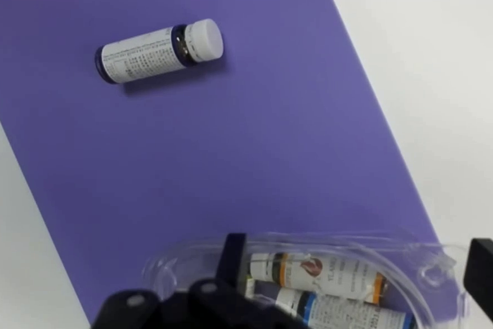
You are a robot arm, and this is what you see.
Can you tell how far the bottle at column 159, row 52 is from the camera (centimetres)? approximately 24.0 cm
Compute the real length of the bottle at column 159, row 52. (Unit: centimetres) approximately 8.1 cm
